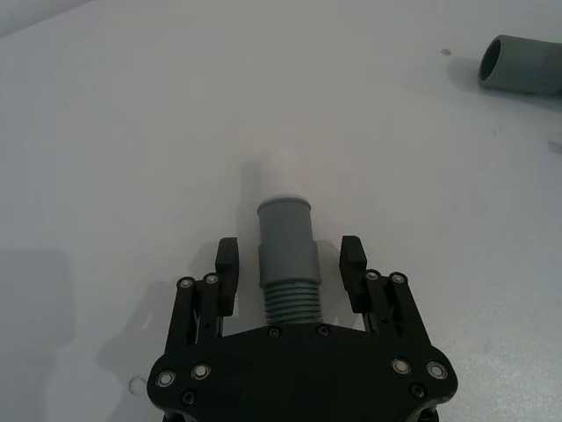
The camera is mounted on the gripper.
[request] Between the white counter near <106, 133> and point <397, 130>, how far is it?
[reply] About 0.170m.
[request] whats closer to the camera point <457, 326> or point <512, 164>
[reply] Point <457, 326>.
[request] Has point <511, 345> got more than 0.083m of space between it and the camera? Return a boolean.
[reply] True
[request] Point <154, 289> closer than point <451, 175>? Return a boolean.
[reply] True
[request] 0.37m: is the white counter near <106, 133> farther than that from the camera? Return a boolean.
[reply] False
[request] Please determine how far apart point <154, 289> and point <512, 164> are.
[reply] About 0.224m.
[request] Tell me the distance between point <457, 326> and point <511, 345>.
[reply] About 0.031m.
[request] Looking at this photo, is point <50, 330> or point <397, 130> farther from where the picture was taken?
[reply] Point <397, 130>.
